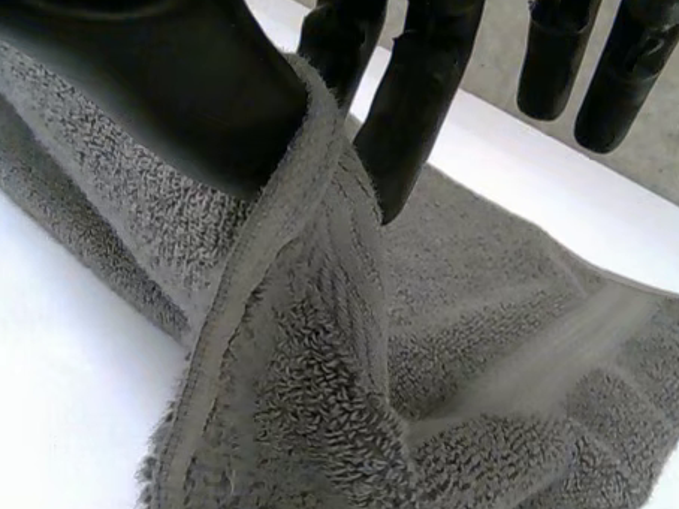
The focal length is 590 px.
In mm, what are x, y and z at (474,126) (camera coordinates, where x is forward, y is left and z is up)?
(675, -156, 146)

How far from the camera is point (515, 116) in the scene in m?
0.735

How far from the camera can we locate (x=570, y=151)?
0.685 m

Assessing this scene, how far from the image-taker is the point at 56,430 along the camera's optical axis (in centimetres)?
25.8

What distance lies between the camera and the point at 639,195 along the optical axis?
63.2 centimetres

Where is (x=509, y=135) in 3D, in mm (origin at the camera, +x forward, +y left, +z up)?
(680, -198, 138)

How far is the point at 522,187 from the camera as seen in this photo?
573mm

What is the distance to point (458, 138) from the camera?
24.89 inches

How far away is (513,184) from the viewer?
57.3 cm

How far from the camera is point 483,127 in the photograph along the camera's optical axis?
26.72 inches

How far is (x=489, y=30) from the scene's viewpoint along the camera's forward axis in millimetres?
739
